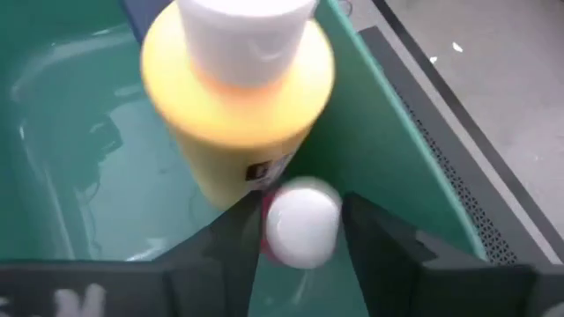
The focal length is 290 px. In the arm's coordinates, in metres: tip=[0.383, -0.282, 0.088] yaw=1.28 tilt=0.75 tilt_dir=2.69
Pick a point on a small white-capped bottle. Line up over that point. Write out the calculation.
Small white-capped bottle: at (301, 223)
Where the gripper would land: (307, 208)
Error right in the picture ≈ -0.004 m
Error up in the picture ≈ -0.007 m
Picture right, in the arm's axes = (cos(yaw), sin(yaw)) = (cos(1.28), sin(1.28)) = (0.287, 0.958)
Picture up, in the arm's axes = (-sin(yaw), cos(yaw)) = (-0.958, 0.287)
Move = error right × picture right + error up × picture up = -0.004 × (0.287, 0.958) + (-0.007) × (-0.958, 0.287) = (0.006, -0.006) m
Target = tip + move = (0.383, -0.282) + (0.006, -0.006) = (0.389, -0.288) m
Length of the move = √(0.006² + (-0.006)²) = 0.008 m
Lined up before moving (within 0.02 m)? 0.008 < 0.02, so yes
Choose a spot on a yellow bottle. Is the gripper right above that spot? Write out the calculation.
Yellow bottle: at (237, 105)
Where the gripper would land: (307, 208)
Error right in the picture ≈ -0.028 m
Error up in the picture ≈ 0.014 m
Picture right, in the arm's axes = (cos(yaw), sin(yaw)) = (cos(1.28), sin(1.28)) = (0.287, 0.958)
Picture up, in the arm's axes = (-sin(yaw), cos(yaw)) = (-0.958, 0.287)
Move = error right × picture right + error up × picture up = -0.028 × (0.287, 0.958) + 0.014 × (-0.958, 0.287) = (-0.021, -0.023) m
Target = tip + move = (0.383, -0.282) + (-0.021, -0.023) = (0.362, -0.305) m
Length of the move = √((-0.021)² + (-0.023)²) = 0.031 m
Lined up (within 0.02 m)? 0.031 ≥ 0.02, so no
